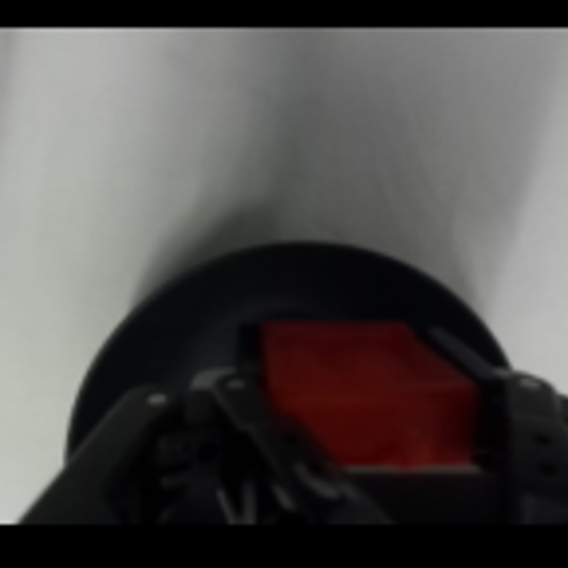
[request] How far off is the red cube at x=364, y=392 from whoever took this picture, in cm?
[reply] 11.8
[request] Who is nearer to the camera, the point at x=353, y=360 or the point at x=29, y=309?
[reply] point at x=353, y=360
[request] Is the point at x=471, y=341 further back in the scene than the point at x=297, y=143? Return a boolean.
[reply] False
[request] What's the range from the camera to the point at x=96, y=80, in cm?
[reply] 21.0
[request] From the camera, how far is the point at x=285, y=211, in cm?
[reply] 22.8
[request] What's the z-distance of the point at x=345, y=412 from the camera, in cm?
[reply] 11.5
